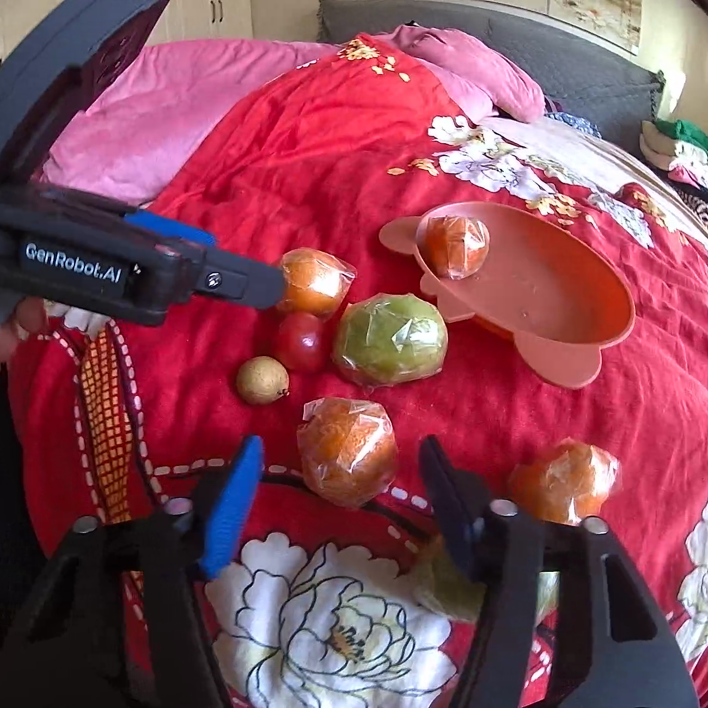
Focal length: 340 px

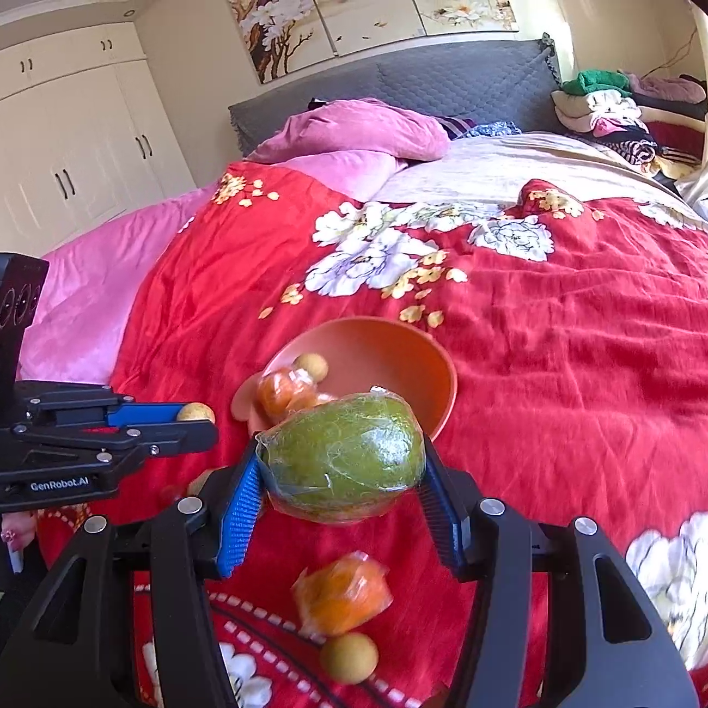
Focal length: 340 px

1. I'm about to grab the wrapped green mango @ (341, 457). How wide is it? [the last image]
5.0 cm
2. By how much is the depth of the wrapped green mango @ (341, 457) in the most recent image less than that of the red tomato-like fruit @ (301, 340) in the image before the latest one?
6.3 cm
